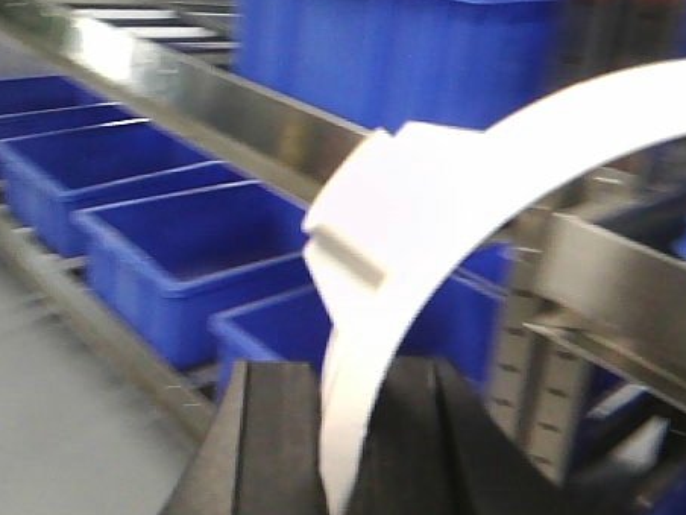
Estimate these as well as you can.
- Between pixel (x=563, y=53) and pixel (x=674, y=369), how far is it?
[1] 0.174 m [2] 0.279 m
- 2
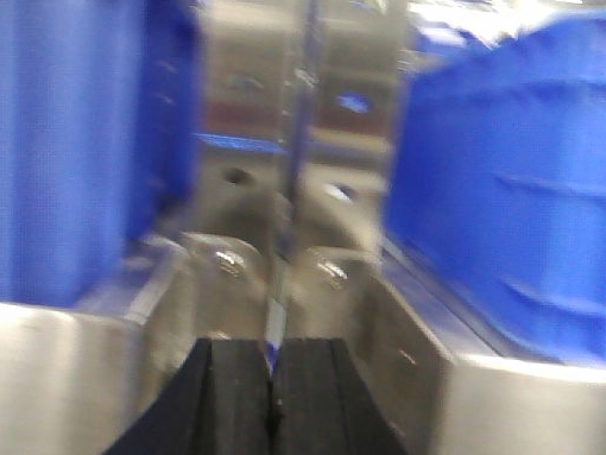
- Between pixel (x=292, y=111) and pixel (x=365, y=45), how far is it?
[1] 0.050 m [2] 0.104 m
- 1
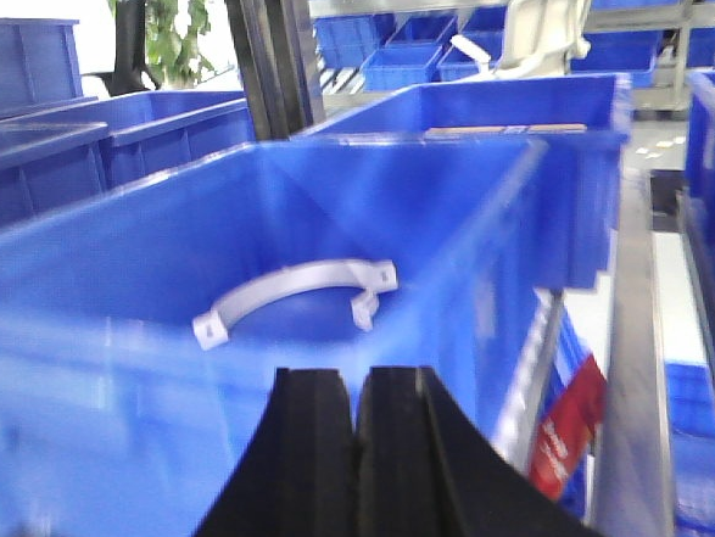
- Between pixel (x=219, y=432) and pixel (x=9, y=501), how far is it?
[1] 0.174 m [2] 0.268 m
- 1
